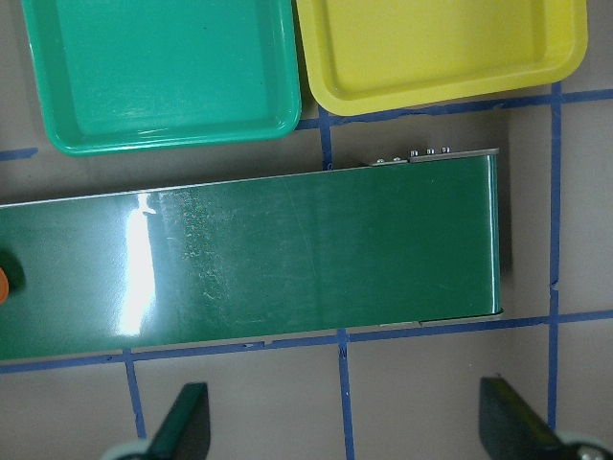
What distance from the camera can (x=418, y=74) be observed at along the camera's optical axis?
44.6 cm

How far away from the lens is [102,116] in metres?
0.45

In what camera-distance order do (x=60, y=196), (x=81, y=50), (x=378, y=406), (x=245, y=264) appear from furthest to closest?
(x=378, y=406), (x=60, y=196), (x=81, y=50), (x=245, y=264)

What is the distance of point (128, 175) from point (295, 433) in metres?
0.35

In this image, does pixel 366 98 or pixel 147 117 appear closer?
pixel 366 98

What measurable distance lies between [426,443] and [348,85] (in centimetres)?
42.0

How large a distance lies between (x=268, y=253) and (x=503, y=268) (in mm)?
261

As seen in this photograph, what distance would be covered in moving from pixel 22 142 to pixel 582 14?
1.851 ft

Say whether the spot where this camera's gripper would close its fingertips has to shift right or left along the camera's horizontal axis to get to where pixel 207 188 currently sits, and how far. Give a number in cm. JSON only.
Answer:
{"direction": "left", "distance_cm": 10.3}

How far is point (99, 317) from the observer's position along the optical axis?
0.42 meters

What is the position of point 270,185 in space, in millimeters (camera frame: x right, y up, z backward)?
(-34, 40, -401)

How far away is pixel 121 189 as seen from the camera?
472mm

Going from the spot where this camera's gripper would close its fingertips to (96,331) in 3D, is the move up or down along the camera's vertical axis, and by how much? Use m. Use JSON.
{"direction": "down", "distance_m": 0.039}

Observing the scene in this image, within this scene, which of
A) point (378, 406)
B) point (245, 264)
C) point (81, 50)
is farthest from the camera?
point (378, 406)

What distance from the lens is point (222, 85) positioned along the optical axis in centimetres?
44.8

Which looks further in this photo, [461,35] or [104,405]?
[104,405]

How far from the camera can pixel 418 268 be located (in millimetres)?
414

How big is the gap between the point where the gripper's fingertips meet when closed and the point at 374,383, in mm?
380

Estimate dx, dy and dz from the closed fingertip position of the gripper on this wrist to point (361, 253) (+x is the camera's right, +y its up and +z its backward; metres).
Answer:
(0.037, 0.036, -0.252)

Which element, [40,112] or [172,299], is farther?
[40,112]

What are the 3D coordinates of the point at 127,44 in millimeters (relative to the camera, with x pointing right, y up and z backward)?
(-179, 184, -441)

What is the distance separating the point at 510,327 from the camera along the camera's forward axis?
50.0cm

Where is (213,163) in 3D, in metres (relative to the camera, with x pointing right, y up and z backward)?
(-0.100, 0.070, -0.465)

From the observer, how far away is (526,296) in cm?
49.3

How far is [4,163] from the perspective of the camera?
1.529 feet

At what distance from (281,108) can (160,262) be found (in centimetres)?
18.9

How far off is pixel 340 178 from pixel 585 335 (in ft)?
1.14
